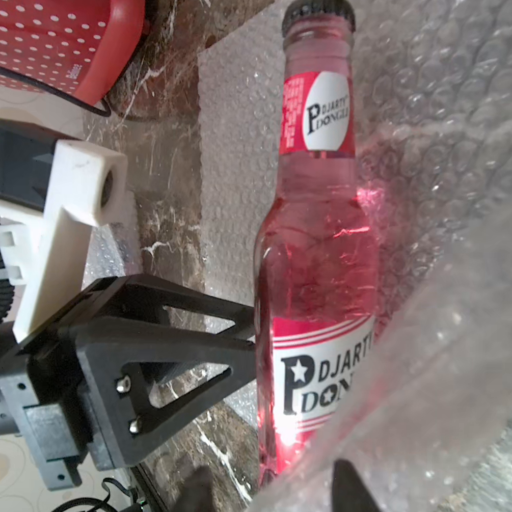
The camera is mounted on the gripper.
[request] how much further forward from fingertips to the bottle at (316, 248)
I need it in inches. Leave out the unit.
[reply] 2.1
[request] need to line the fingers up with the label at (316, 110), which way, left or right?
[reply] right
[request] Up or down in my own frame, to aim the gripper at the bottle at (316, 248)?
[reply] up
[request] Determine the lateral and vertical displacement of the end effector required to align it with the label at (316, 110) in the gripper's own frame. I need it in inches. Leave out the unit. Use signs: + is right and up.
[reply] (0.6, 3.4)
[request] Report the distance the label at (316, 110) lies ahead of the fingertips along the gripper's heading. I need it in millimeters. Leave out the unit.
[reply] 67
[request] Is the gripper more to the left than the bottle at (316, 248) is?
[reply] yes
